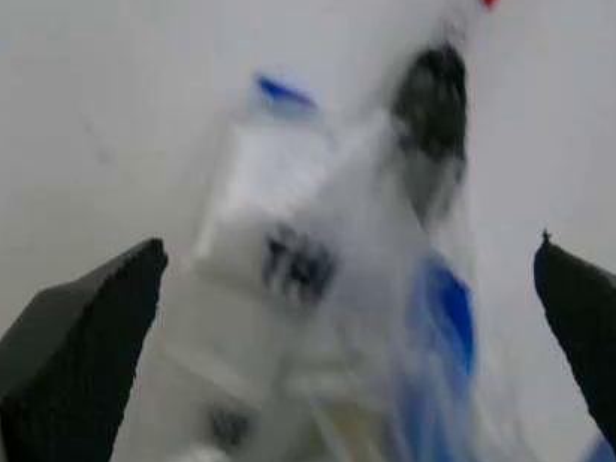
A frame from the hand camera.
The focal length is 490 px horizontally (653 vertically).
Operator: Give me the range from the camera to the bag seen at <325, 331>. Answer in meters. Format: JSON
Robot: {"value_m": 0.433}
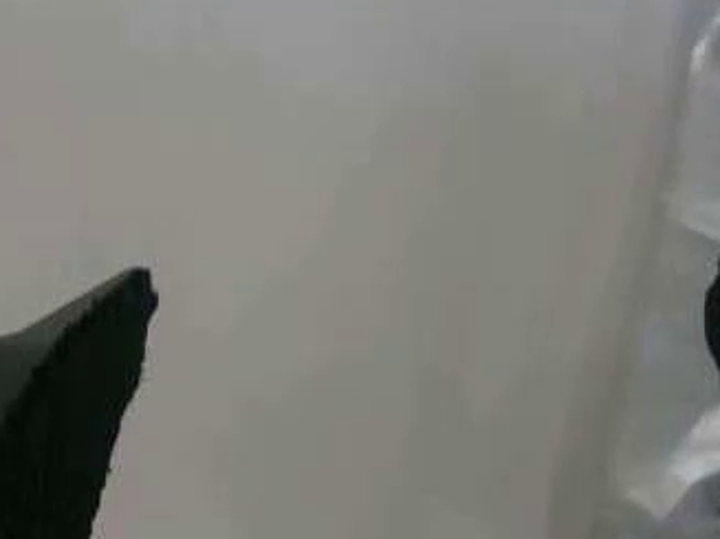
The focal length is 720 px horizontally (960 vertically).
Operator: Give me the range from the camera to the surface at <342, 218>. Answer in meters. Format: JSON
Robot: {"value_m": 0.390}
